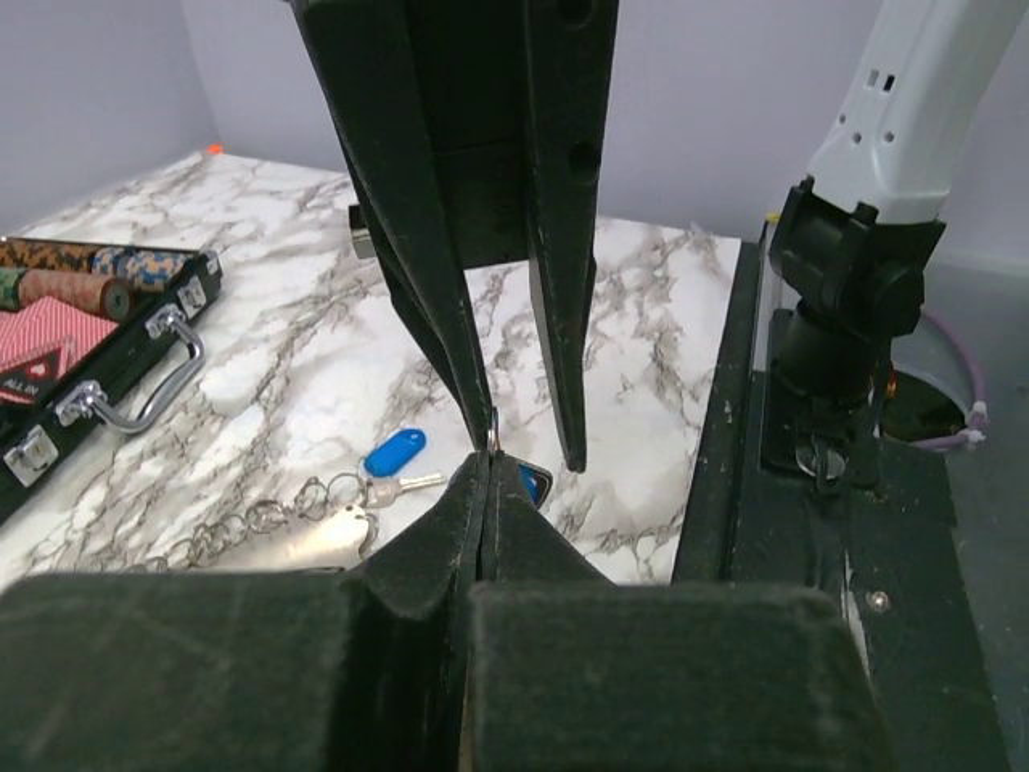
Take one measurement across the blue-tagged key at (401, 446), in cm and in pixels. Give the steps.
Real size ~ 4.5 cm
Edge pixels: (370, 473), (421, 430)
Size in the image = sqrt((421 - 370)**2 + (473 - 430)**2) = 67 px
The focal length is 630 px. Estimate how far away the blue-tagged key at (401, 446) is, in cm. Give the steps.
Depth = focal length * real size / size in the image = 630 * 4.5 / 67 = 42.3 cm
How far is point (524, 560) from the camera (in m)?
0.085
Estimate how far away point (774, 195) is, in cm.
68.4
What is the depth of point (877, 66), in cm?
32.6
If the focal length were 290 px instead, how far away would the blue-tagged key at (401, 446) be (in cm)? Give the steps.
Depth = focal length * real size / size in the image = 290 * 4.5 / 67 = 19.5 cm
